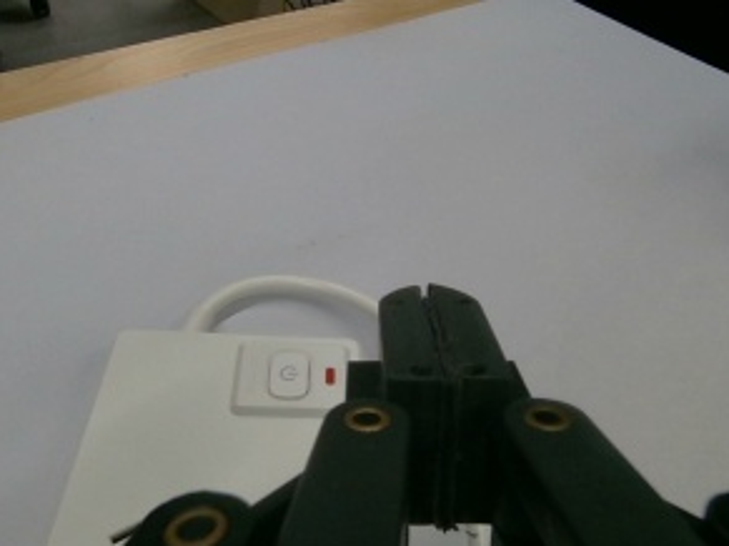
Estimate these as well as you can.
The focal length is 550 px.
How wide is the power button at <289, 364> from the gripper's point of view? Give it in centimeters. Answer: Somewhere near 1.3 centimeters.
